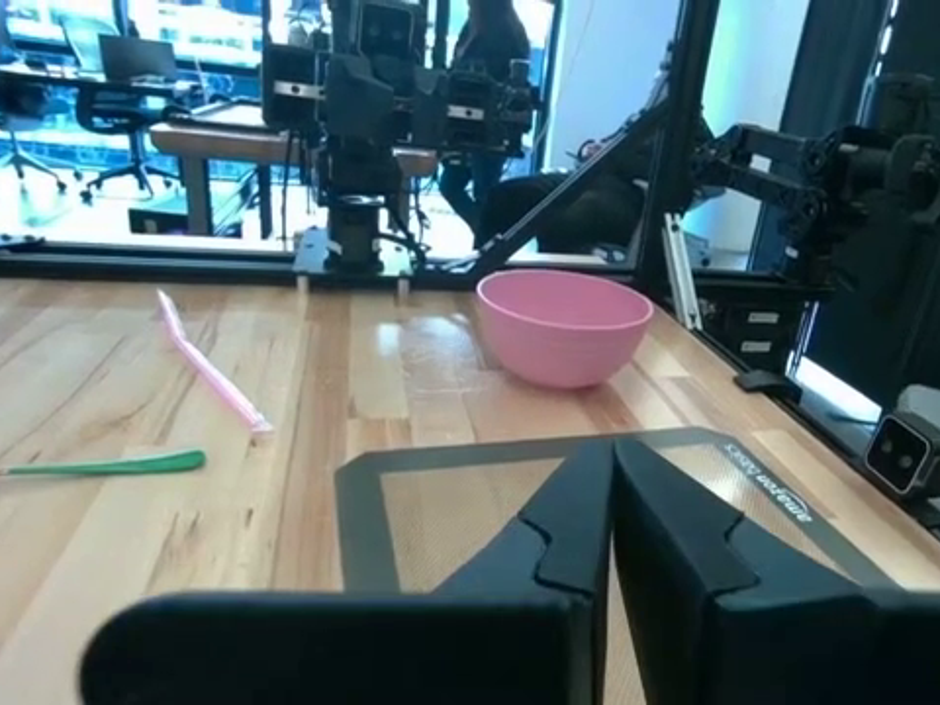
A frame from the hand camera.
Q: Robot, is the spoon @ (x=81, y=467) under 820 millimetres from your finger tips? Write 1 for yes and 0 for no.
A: 1
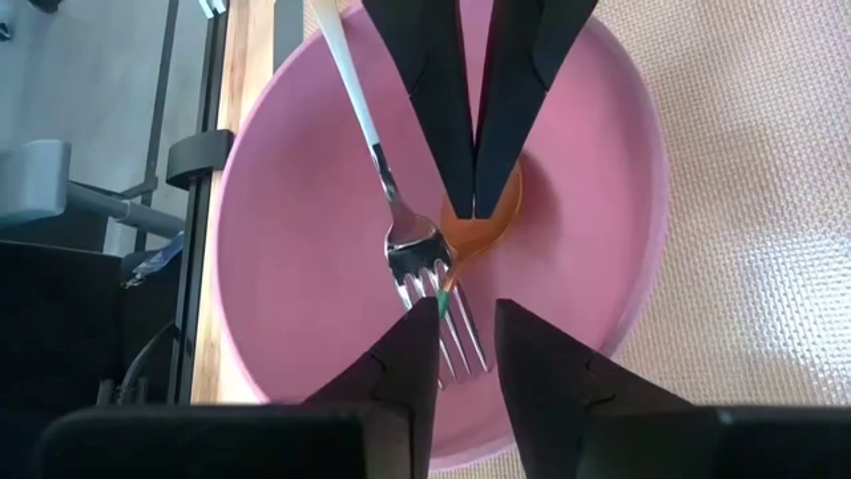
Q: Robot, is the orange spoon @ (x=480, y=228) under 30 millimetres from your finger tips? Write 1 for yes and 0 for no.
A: 0
